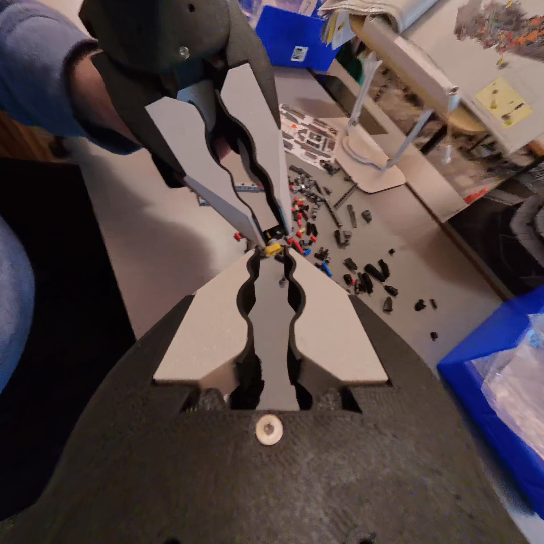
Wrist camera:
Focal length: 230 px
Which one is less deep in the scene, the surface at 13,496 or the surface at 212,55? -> the surface at 212,55
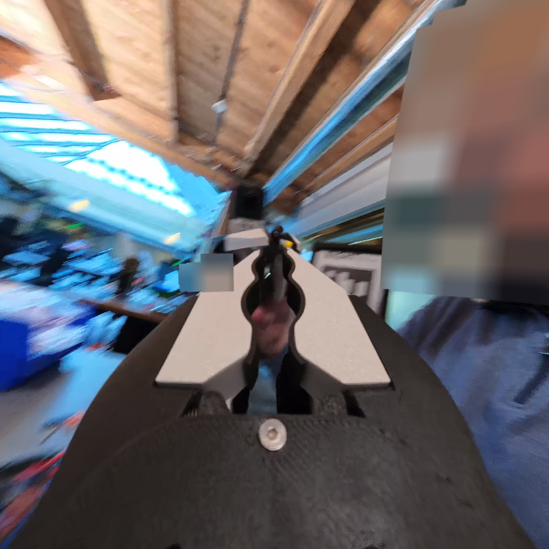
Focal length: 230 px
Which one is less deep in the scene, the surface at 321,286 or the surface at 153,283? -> the surface at 321,286
